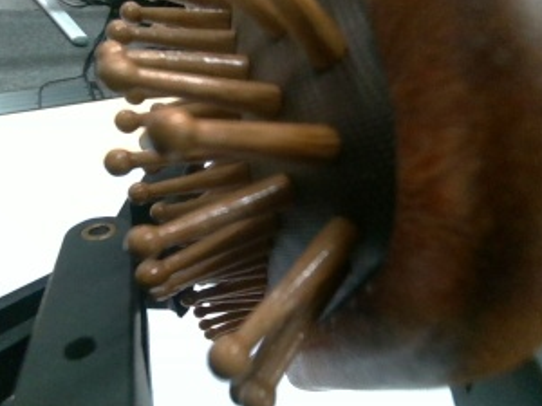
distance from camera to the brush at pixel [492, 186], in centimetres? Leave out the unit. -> 4.3
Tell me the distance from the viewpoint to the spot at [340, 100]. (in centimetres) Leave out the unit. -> 6.0
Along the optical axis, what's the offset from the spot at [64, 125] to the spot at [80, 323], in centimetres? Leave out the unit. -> -33.3
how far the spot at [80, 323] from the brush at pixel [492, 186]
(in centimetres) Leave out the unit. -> 6.1
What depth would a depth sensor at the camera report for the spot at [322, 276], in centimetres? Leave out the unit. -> 6.1
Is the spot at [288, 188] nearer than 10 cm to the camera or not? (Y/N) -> Y
